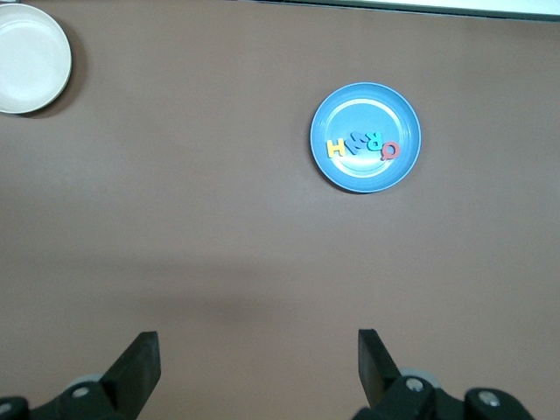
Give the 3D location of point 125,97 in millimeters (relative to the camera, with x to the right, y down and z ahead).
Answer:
(-291, -212, 627)

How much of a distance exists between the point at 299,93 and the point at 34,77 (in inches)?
19.34

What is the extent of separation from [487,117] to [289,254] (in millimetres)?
448

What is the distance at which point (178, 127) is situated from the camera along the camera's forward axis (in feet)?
2.053

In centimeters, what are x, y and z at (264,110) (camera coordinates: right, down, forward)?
(-3.2, -18.6, 62.6)

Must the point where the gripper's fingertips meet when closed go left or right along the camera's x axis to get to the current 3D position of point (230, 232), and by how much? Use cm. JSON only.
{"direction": "left", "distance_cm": 8.3}

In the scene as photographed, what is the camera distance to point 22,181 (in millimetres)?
625

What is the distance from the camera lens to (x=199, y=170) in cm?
62.5

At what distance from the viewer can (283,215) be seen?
0.623m

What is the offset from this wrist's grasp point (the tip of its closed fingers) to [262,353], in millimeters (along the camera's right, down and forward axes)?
(-26, 203, 457)

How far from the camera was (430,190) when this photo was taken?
622mm

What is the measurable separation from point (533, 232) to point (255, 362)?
1.864 feet

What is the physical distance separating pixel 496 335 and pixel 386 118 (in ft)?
1.474

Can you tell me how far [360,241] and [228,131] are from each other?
315 mm

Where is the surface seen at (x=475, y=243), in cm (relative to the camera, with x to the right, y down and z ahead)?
(35.8, 6.0, 62.1)

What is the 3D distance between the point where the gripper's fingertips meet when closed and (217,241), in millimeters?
471

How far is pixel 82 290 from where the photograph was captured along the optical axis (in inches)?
24.53

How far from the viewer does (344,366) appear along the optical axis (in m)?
0.620

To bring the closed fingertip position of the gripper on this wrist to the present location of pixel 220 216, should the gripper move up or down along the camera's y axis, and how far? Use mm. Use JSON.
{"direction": "up", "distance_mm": 50}

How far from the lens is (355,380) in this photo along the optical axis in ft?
2.033

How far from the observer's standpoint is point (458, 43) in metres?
0.626

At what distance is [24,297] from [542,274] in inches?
37.86
